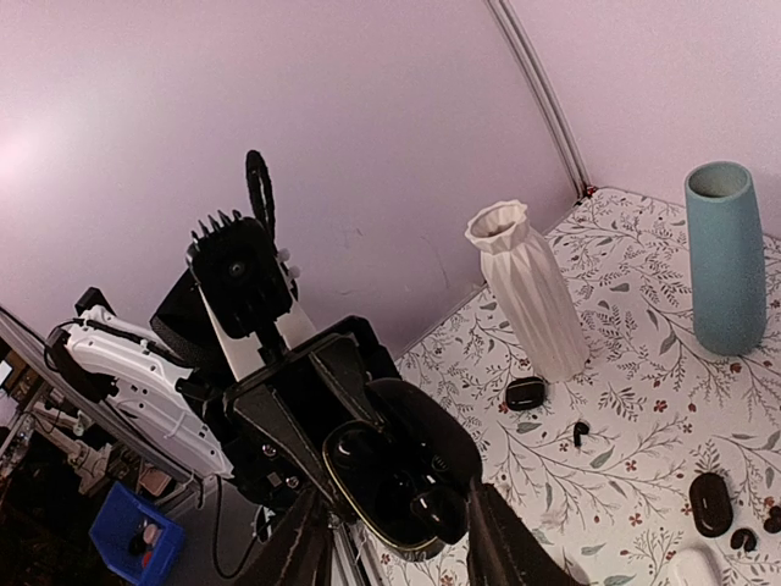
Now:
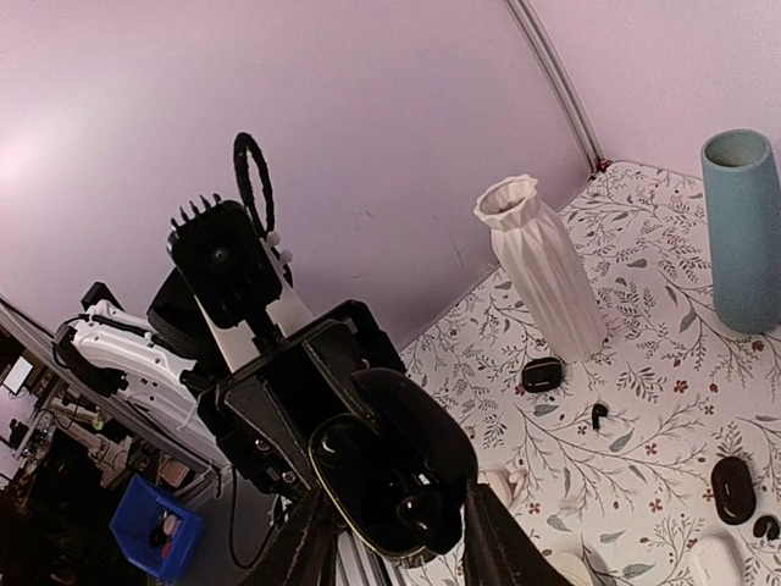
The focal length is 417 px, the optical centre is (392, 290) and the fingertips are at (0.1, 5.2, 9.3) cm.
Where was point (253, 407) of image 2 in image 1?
[263, 413]
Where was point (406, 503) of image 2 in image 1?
[419, 499]
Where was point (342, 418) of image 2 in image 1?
[354, 423]
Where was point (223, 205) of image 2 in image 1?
[243, 221]
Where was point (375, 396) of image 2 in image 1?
[389, 402]
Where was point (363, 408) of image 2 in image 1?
[371, 416]
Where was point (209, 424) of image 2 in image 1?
[215, 430]
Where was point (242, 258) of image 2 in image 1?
[257, 272]
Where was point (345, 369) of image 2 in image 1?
[353, 380]
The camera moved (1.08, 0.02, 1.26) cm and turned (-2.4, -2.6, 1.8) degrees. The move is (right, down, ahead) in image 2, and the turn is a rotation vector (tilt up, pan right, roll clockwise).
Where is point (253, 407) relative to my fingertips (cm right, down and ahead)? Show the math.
Same point in image 1: (263, 413)
Lens distortion: small
Corrected for the turn = (263, 413) rotated by (2.4, 2.6, -1.8) degrees = (288, 396)
Shift in x = 288 - 253 = 35 px
Pixels from centre = 288 - 392 = -104 px
Depth = (focal length * move right - pixels from centre * move ahead) / shift = (417 * 1.08 - (-104) * 1.26) / 35 = (450.36 - (-131.04)) / 35 = 581.4 / 35 = 16.6 cm
Right of the camera ≈ -5.9 cm
Down from the camera ≈ 5.0 cm
Offset = (right, down, depth) - fingertips = (-5.9, 5.0, 16.6) - (0.1, 5.2, 9.3) = (-6.0, -0.2, 7.3) cm
Would closing now pinch that exact spot? no
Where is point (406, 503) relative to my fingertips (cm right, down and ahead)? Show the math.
Same point in image 1: (419, 499)
Lens distortion: noticeable, but triangulation still works here
Corrected for the turn = (419, 499) rotated by (2.4, 2.6, -1.8) degrees = (444, 477)
Shift in x = 444 - 406 = 38 px
Pixels from centre = 444 - 392 = 52 px
Depth = (focal length * move right - pixels from centre * move ahead) / shift = (417 * 1.08 - 52 * 1.26) / 38 = (450.36 - 65.52) / 38 = 384.84 / 38 = 10.1 cm
Right of the camera ≈ 0.4 cm
Down from the camera ≈ 5.7 cm
Offset = (right, down, depth) - fingertips = (0.4, 5.7, 10.1) - (0.1, 5.2, 9.3) = (0.3, 0.5, 0.8) cm
Would closing now pinch that exact spot? maybe
